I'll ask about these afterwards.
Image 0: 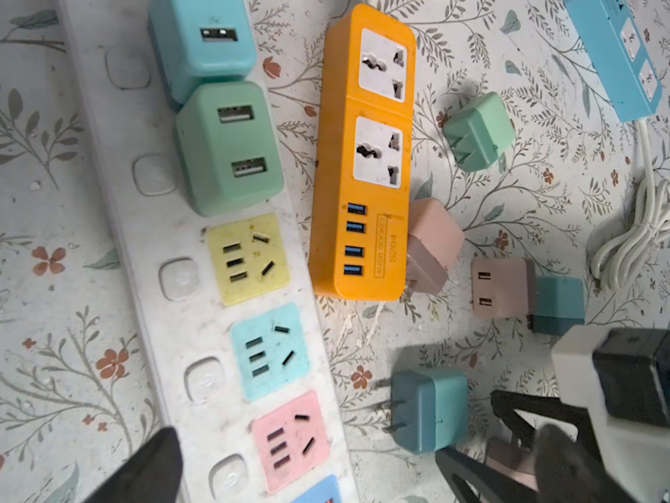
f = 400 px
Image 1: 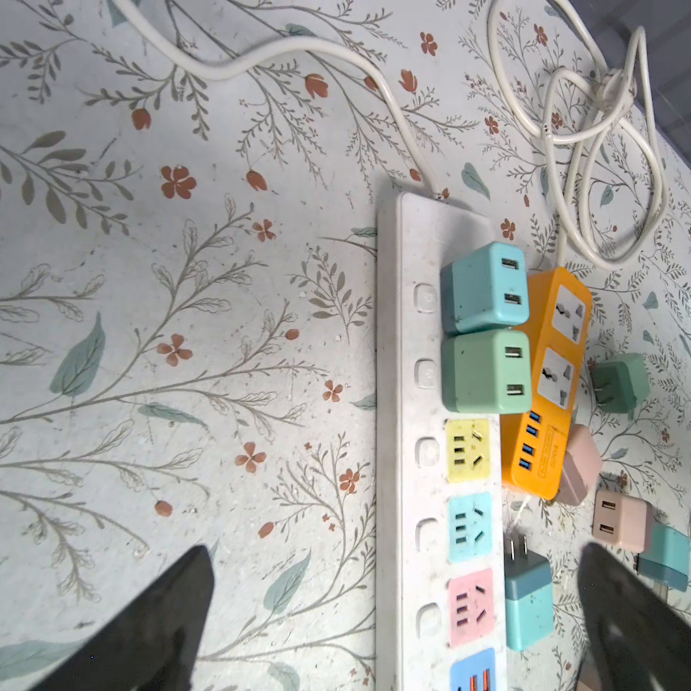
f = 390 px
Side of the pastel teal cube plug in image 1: right.
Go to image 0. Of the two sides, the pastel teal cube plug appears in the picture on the right.
